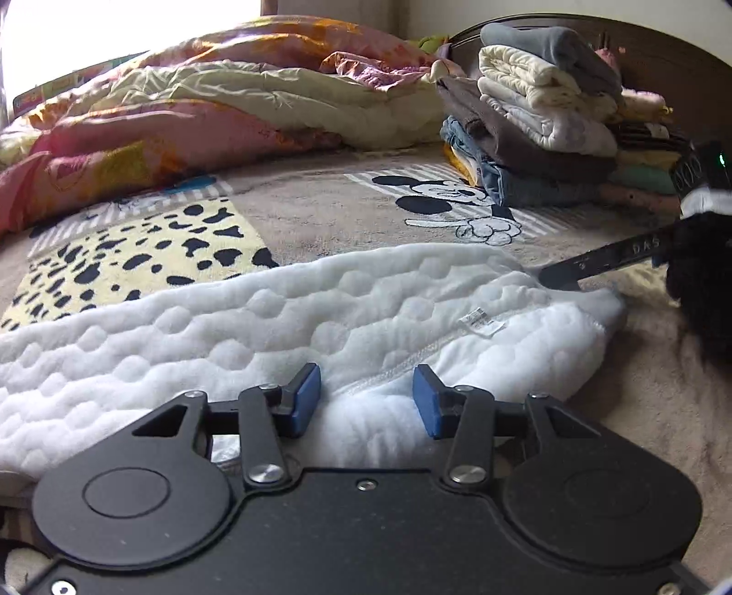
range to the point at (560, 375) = 5 in
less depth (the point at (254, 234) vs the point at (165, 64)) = the point at (254, 234)
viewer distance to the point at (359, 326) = 7 in
